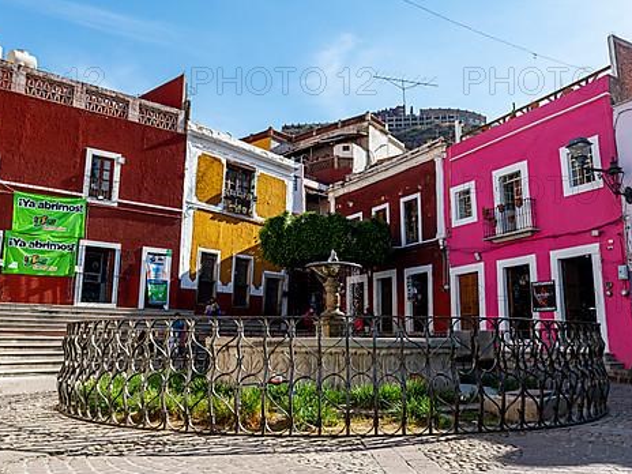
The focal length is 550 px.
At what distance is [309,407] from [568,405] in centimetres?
291

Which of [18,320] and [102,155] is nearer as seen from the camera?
[18,320]

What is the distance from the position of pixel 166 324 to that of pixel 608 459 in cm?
429

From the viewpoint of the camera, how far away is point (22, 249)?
16265 mm

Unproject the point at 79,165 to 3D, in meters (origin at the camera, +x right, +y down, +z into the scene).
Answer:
(-7.48, -2.27, 17.56)

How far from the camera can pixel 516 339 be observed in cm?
605

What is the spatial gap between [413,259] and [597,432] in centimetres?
1333

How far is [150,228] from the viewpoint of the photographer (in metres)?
18.8

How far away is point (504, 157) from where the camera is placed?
52.1 feet

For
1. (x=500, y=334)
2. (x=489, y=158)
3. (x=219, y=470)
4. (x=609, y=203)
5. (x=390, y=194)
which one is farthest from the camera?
(x=390, y=194)

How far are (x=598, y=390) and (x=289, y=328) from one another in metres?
4.02

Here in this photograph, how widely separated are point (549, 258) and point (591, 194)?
197 centimetres

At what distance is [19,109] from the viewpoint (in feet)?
54.5

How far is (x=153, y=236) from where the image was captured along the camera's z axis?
740 inches

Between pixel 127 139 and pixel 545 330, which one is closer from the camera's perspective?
pixel 545 330

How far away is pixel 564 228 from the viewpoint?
14.0m

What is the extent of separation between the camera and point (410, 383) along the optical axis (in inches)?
263

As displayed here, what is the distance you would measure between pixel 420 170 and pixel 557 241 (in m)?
6.00

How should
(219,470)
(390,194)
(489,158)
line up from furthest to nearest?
(390,194), (489,158), (219,470)

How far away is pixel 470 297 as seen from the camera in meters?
16.8

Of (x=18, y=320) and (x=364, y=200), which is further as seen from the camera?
(x=364, y=200)

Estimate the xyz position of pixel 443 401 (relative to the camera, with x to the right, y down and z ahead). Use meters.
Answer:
(1.44, 1.85, 6.23)

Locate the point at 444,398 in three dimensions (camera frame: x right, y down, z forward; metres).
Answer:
(1.53, 1.92, 6.59)
